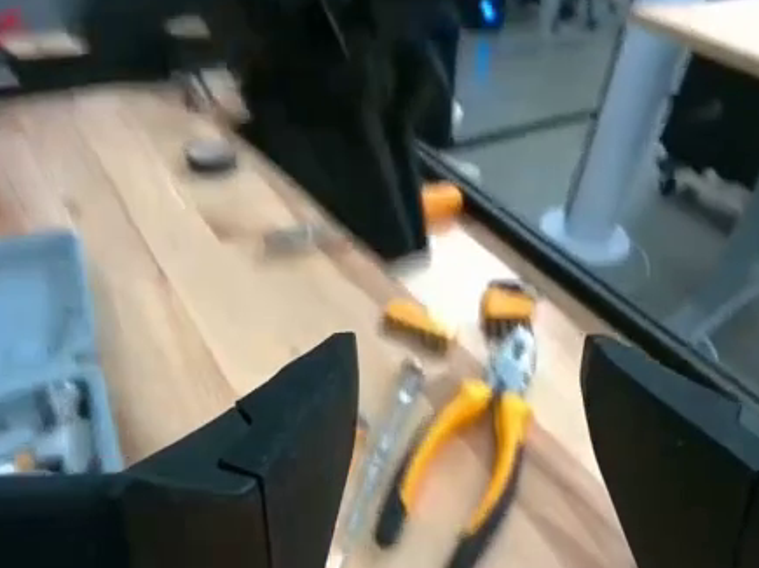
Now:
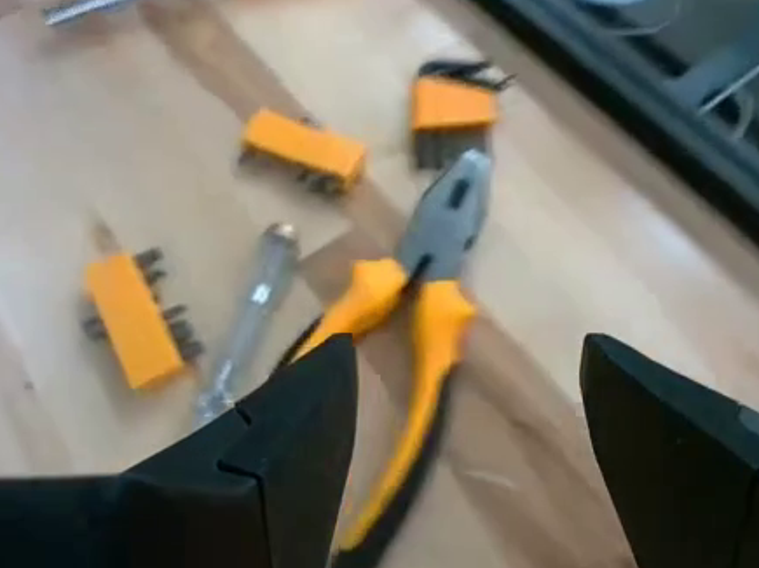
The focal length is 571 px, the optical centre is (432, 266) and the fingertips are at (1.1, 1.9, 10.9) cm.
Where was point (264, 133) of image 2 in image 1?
[396, 309]
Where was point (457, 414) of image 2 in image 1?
[525, 478]
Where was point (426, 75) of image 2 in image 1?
[492, 288]
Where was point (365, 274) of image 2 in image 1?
[467, 384]
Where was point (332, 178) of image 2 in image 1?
[439, 338]
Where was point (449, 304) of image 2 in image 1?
[518, 405]
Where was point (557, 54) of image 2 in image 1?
[570, 282]
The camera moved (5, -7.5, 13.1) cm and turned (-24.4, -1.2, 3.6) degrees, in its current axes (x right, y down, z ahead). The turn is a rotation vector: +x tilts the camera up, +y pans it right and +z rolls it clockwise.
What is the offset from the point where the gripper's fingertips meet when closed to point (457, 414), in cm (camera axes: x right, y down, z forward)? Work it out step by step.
Same point in image 1: (525, 478)
Lens distortion: small
With the camera's turn undone = (525, 478) rotated by (24.4, 1.2, -3.6) degrees = (537, 220)
Shift in y = 220 − 414 = -194 px
Pixels from centre = 220 − 266 = -46 px
Depth = (focal length × move down − pixels from centre × move ahead) / shift = (571 × (-7.5) − (-46) × 13.1) / (-194) = (-4282.5 − (-602.6)) / (-194) = -3679.9 / (-194) = 19.0 cm
Right of the camera = (x − centre x) × depth / focal length = (457 − 432) × 19.0 / 571 = 0.8 cm
Down from the camera = (y − centre y) × depth / focal length = (414 − 266) × 19.0 / 571 = 4.9 cm
Offset = (right, down, depth) − fingertips = (0.8, 4.9, 19.0) − (1.1, 1.9, 10.9) = (-0.3, 3.0, 8.1) cm
Would the fingertips close on that exact spot? no
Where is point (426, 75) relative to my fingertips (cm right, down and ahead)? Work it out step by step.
Same point in image 1: (492, 288)
Lens distortion: small
With the camera's turn undone = (492, 288) rotated by (24.4, 1.2, -3.6) degrees = (503, 28)
Shift in x = 503 − 426 = 77 px
Pixels from centre = 503 − 432 = 71 px
Depth = (focal length × move right − pixels from centre × move ahead) / shift = (571 × 5 − 71 × 13.1) / 77 = (2855 − 930.1) / 77 = 1924.9 / 77 = 25.0 cm
Right of the camera = (x − centre x) × depth / focal length = (426 − 432) × 25.0 / 571 = -0.3 cm
Down from the camera = (y − centre y) × depth / focal length = (75 − 266) × 25.0 / 571 = -8.4 cm
Offset = (right, down, depth) − fingertips = (-0.3, -8.4, 25.0) − (1.1, 1.9, 10.9) = (-1.4, -10.3, 14.1) cm
Would the fingertips close on that exact spot? no
